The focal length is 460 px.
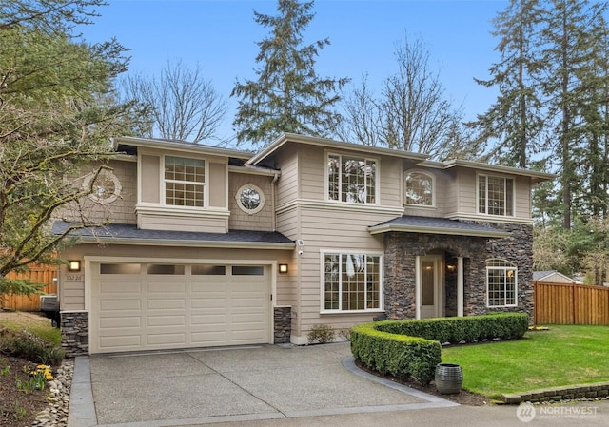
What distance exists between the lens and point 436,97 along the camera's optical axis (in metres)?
21.0

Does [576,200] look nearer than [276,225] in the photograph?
No

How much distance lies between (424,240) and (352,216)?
2085 millimetres

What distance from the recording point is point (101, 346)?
33.6 ft

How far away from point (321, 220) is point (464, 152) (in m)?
13.8

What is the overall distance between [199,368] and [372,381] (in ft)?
10.8

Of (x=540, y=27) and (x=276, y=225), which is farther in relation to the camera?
(x=540, y=27)

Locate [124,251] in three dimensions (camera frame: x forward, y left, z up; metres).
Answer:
(10.52, 4.10, -0.87)

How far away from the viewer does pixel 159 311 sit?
1087 centimetres

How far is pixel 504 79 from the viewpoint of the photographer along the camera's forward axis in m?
24.8

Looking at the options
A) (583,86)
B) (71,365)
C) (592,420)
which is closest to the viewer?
(592,420)

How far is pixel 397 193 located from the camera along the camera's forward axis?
1327 centimetres

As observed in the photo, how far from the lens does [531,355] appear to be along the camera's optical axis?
955 cm

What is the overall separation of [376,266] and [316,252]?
1.88m

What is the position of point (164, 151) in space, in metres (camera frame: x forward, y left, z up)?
(11.41, 3.46, 1.52)

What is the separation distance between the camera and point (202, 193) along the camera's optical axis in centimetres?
1190

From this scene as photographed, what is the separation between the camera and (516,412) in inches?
241

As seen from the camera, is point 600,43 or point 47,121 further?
point 600,43

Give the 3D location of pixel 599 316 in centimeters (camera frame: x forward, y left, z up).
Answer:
(1603, -1020, -356)

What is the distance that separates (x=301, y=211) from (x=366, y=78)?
1249 cm

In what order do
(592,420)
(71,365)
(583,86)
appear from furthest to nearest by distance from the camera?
(583,86) > (71,365) > (592,420)

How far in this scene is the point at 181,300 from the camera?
1111 centimetres

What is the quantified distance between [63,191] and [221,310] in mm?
5955
